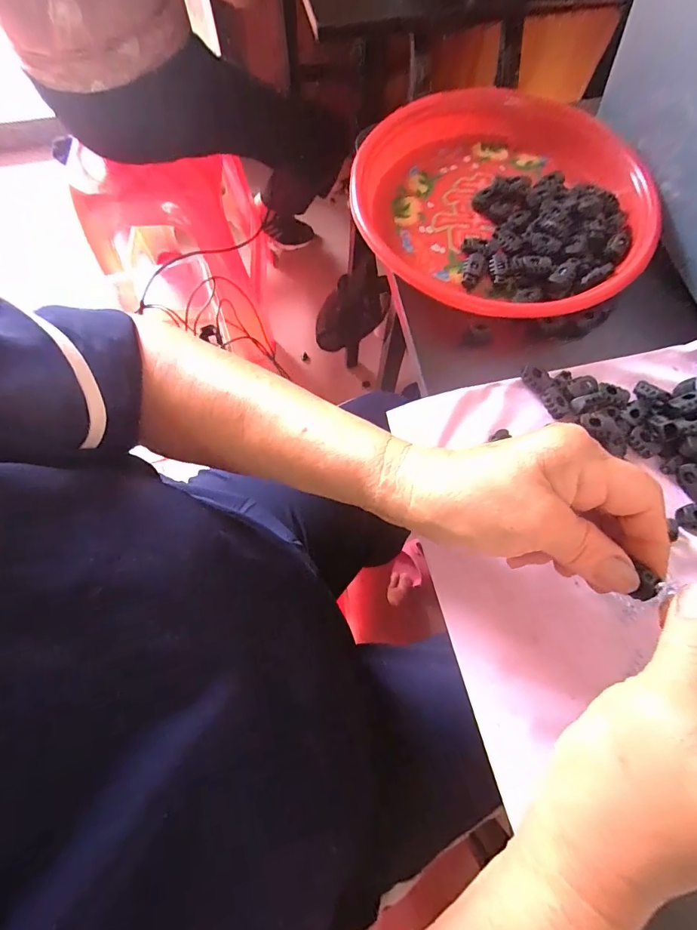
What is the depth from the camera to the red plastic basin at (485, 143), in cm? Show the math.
Edges: (349, 202), (660, 202)
Real span parallel to the image plane ≈ 25.3 cm
Apparent span = 660 − 349 = 311 px
Focal length ≈ 430 px
Depth = focal length × real span ÷ apparent span = 430 × 25.3 ÷ 311 = 35.0 cm
